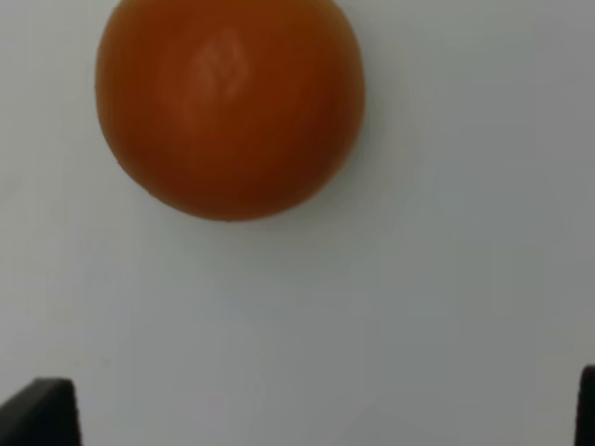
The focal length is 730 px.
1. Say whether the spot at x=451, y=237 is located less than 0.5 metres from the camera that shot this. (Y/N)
Y
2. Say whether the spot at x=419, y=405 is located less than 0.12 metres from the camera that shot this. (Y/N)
N
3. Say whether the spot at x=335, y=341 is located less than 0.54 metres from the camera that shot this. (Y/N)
Y
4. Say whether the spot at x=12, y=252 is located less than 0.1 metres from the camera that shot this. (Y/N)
N
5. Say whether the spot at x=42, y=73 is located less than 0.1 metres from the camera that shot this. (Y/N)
N
